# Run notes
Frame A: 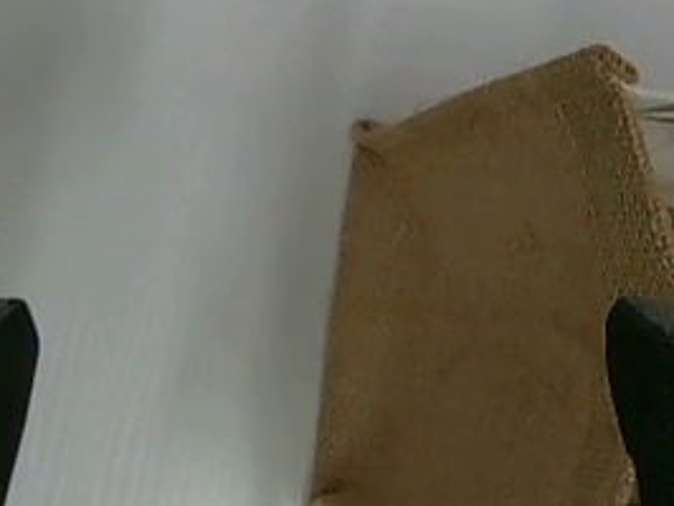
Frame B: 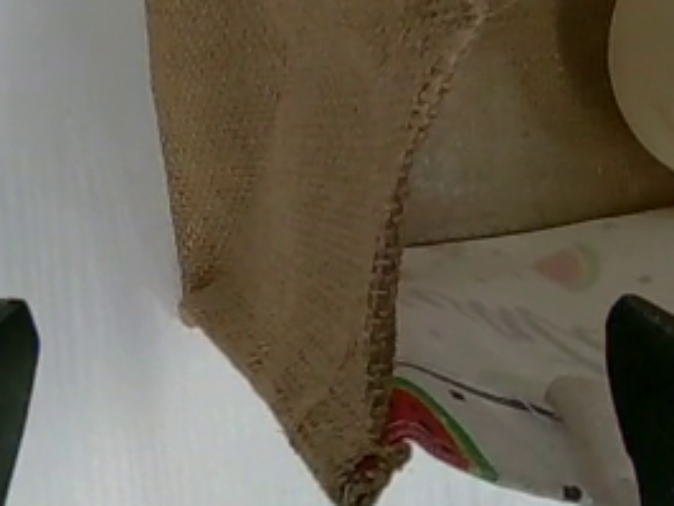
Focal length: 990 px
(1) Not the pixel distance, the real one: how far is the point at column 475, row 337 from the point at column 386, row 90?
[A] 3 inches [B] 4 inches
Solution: A
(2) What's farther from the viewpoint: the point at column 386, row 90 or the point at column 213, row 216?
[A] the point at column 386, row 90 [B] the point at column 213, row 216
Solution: B
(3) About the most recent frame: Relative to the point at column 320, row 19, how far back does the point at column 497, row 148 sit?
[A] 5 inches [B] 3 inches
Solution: A
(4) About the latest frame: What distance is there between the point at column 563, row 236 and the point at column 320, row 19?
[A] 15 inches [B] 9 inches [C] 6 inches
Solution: C
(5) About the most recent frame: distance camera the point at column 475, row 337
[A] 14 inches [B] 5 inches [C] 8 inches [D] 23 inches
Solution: C
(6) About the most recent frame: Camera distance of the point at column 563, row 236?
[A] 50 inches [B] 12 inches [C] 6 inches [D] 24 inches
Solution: B
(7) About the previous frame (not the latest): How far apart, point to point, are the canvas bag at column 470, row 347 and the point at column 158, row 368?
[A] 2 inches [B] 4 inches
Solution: B
